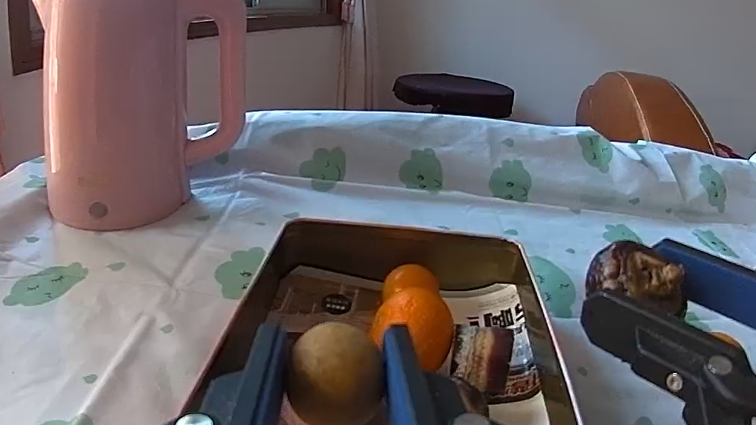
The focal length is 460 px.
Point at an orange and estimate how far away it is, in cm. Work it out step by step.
Pixel: (419, 310)
Opposite edges: (380, 305), (451, 342)
Apparent size = √((451 − 380)² + (342 − 305)²) = 80 px
Real size ≈ 3.9 cm
Distance from the camera = focal length × real size / apparent size = 460 × 3.9 / 80 = 22.4 cm
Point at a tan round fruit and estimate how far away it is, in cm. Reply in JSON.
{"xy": [336, 367], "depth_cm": 10.5}
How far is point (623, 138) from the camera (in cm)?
134.4
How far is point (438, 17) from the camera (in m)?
2.363
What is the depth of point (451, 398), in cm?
9.0
